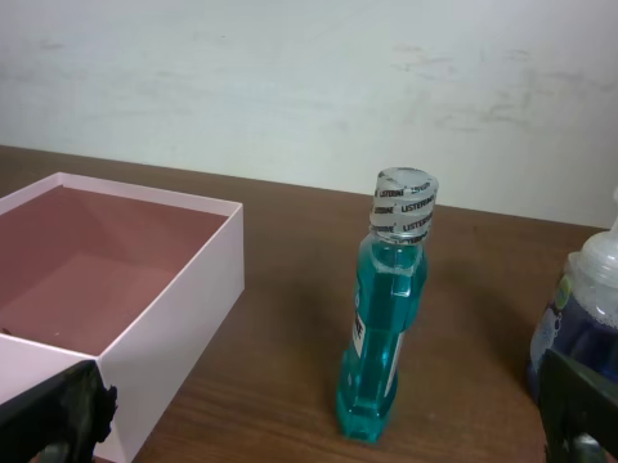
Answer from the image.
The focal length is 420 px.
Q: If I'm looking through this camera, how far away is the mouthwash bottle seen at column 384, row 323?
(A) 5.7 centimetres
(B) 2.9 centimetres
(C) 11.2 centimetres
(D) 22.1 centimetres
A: (D) 22.1 centimetres
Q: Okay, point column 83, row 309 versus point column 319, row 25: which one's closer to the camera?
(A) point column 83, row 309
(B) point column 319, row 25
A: (A) point column 83, row 309
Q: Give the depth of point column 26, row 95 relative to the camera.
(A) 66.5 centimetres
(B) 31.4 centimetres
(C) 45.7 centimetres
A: (A) 66.5 centimetres
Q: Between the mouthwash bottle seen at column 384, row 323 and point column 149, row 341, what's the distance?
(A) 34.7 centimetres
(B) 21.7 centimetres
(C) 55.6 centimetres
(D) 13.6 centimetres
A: (D) 13.6 centimetres
